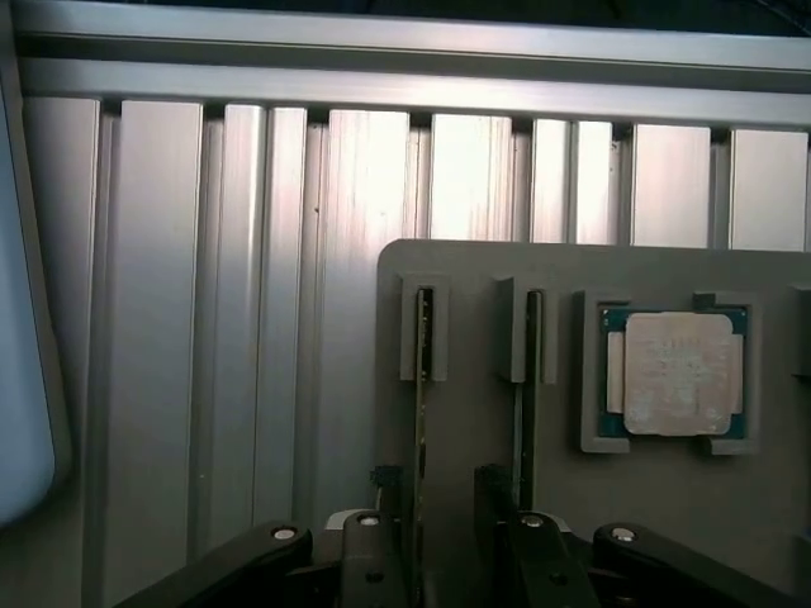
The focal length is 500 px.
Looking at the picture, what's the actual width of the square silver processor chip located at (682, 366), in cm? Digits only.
4.8

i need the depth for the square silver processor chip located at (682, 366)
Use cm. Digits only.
17.3

